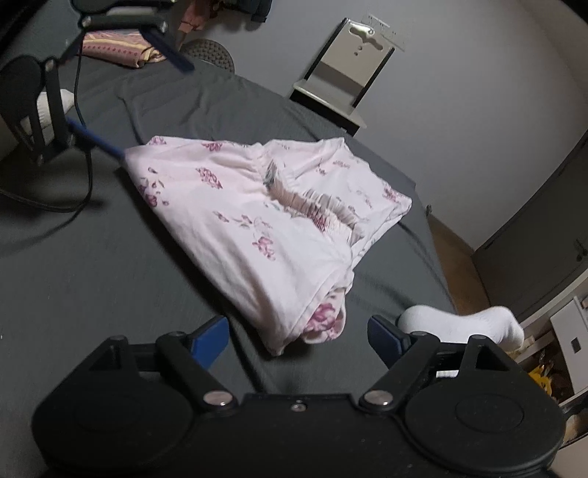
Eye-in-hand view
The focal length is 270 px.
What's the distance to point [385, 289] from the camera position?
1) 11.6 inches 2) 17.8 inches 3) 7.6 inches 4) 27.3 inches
1) 11.6 inches
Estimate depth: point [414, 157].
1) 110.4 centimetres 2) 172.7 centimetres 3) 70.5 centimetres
2) 172.7 centimetres
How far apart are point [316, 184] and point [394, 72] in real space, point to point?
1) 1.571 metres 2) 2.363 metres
1) 1.571 metres
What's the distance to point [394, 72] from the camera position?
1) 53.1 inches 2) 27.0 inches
1) 53.1 inches
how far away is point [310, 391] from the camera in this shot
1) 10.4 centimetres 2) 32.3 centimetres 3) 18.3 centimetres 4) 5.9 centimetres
3) 18.3 centimetres
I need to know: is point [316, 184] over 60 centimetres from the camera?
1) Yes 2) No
2) No
